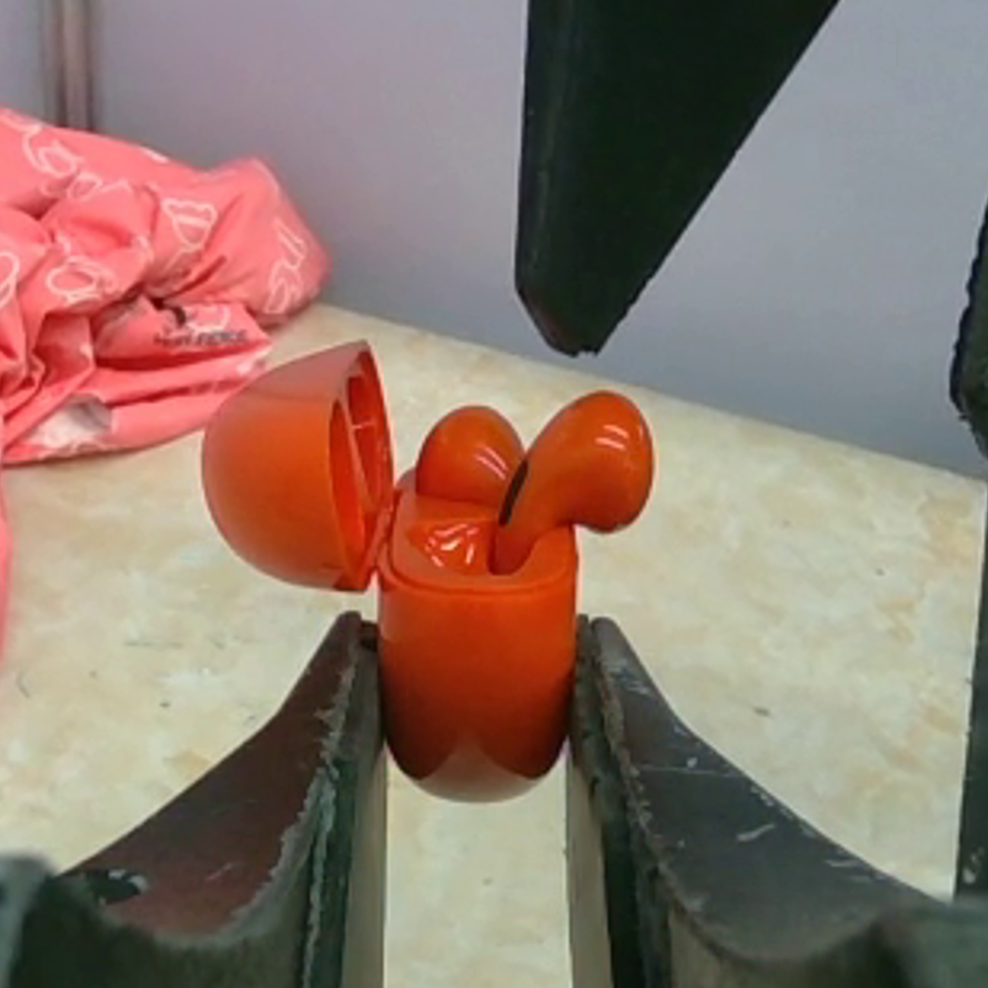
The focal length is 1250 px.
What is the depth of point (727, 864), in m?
0.081
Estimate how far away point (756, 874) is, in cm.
7.8
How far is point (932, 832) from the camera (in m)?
0.483
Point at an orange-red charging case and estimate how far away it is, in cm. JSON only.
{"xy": [308, 500], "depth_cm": 11.8}
